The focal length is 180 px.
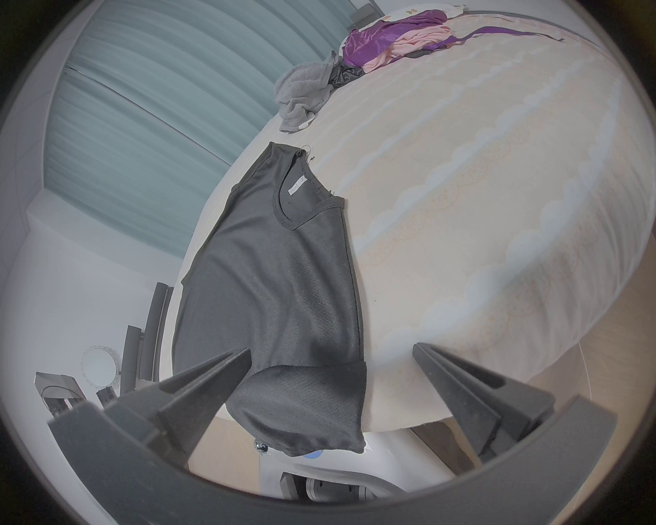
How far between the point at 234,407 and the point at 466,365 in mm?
197

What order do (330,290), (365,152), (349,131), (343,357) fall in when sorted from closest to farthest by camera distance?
(343,357), (330,290), (365,152), (349,131)

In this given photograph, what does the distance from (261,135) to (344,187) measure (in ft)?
3.08

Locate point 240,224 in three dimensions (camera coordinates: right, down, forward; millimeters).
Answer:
(-171, -73, 317)

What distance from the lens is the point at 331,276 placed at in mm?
135

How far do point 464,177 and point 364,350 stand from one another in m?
0.13

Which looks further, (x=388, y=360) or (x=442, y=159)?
(x=442, y=159)

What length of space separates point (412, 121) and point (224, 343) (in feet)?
1.14

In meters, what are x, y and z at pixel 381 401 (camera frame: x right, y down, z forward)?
(0.030, 0.079, 0.083)

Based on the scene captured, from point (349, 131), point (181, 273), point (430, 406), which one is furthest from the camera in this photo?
point (181, 273)

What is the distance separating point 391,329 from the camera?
0.313 ft

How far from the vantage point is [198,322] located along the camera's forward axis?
306 mm

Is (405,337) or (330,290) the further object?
(330,290)

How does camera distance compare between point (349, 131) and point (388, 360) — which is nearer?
point (388, 360)

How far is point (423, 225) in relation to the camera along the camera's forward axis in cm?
10.5

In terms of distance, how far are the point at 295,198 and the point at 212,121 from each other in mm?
1626

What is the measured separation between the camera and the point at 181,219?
1636 mm

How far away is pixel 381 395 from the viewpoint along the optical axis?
8.4cm

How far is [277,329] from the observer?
0.15 m

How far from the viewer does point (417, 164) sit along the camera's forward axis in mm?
125

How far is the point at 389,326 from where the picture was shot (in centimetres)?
9.7

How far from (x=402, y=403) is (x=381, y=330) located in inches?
1.73

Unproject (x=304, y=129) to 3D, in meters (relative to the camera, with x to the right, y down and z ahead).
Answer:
(-0.055, -0.300, 0.344)
